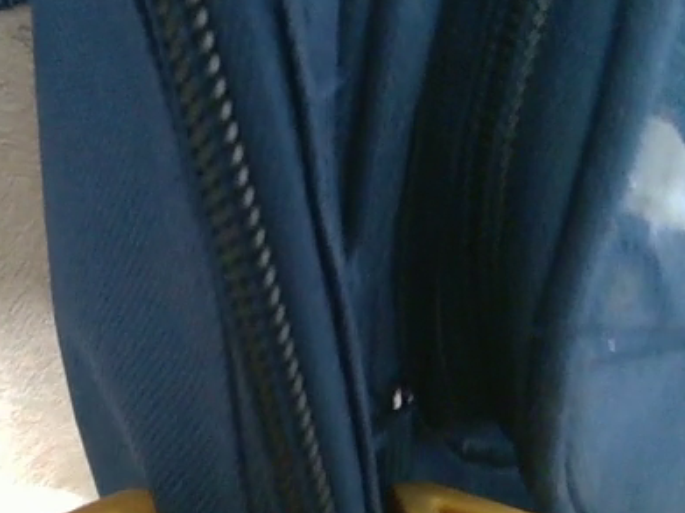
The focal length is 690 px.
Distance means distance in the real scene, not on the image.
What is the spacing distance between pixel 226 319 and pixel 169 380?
0.043 ft

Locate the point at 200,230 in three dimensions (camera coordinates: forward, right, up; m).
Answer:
(0.066, -0.014, 0.003)

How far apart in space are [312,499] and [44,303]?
2.72 inches

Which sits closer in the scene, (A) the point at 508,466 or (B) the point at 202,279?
(B) the point at 202,279

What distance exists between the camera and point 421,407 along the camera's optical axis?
123 mm

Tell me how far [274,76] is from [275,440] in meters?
0.036

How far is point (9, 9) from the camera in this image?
0.100m

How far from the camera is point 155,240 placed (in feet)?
0.231

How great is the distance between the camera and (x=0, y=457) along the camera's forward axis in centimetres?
12.0

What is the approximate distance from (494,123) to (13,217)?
3.10 inches

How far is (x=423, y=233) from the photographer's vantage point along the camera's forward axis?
11.4cm

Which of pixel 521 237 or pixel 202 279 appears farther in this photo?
pixel 521 237

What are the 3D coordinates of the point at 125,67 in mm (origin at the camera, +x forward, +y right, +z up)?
(64, -21, 18)

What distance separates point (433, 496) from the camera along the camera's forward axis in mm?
86

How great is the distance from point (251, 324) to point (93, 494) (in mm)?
89

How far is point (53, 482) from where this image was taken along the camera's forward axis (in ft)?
0.419

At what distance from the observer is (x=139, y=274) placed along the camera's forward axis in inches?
2.90

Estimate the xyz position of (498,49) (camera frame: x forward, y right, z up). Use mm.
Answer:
(104, 23, 30)

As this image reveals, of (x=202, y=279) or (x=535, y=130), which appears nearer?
(x=202, y=279)

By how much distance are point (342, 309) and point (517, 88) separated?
0.052m

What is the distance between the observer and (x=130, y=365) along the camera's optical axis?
0.079 metres
